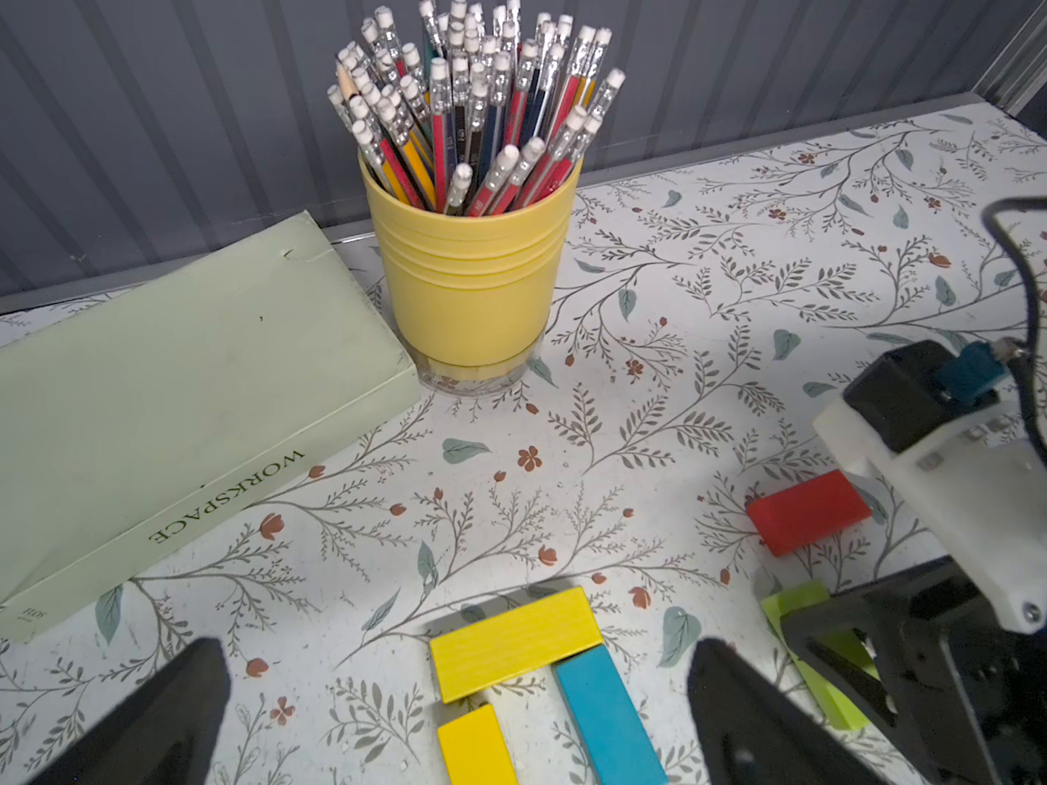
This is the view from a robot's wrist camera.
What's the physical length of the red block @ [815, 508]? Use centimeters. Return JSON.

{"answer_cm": 6.5}

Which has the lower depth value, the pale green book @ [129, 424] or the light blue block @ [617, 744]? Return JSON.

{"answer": "light blue block"}

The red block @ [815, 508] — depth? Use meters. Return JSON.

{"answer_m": 0.290}

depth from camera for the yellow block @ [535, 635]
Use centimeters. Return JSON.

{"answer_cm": 26.2}

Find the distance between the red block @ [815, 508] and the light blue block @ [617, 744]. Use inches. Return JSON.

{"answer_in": 6.8}

